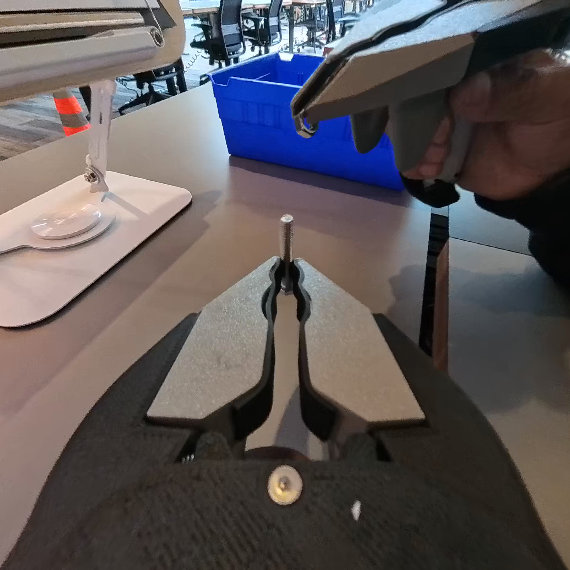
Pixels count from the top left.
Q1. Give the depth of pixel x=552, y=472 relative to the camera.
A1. about 16 cm

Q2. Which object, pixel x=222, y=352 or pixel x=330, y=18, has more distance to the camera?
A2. pixel x=330, y=18

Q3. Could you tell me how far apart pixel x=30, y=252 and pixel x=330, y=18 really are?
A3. about 347 cm

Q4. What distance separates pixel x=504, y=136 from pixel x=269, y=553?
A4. about 23 cm

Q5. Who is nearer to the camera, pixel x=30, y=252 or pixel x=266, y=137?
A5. pixel x=30, y=252

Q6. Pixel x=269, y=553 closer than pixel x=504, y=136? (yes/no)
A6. yes

